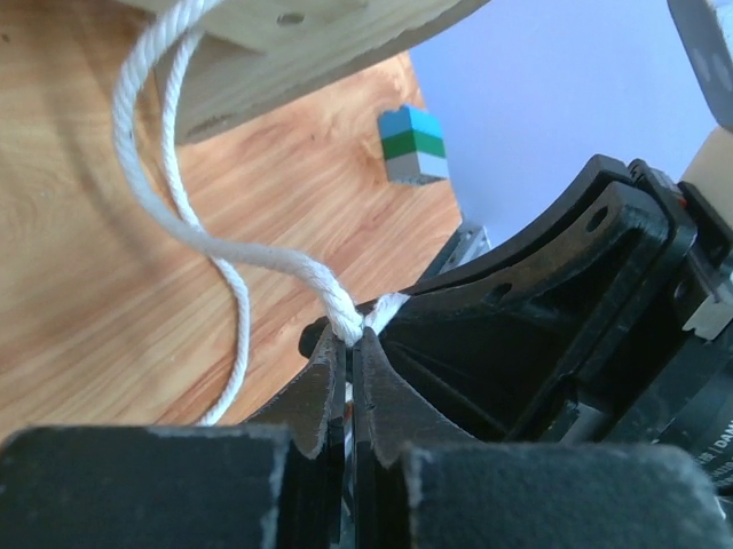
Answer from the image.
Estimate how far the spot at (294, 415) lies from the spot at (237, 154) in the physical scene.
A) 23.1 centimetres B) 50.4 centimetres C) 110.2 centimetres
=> A
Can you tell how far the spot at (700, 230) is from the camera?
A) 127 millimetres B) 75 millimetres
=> A
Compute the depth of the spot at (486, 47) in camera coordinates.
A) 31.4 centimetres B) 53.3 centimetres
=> B
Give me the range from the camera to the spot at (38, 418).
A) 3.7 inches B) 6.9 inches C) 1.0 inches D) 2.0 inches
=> B
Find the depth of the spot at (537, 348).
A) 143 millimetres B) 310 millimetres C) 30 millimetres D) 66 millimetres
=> A
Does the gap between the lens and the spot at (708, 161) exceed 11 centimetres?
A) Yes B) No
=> A
